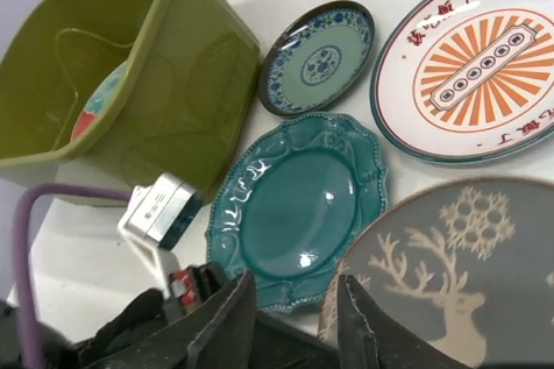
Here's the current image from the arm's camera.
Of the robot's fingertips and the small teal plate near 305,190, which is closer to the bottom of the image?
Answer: the robot's fingertips
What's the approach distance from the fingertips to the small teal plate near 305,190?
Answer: ~0.233 m
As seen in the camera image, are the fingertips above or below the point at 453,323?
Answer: above
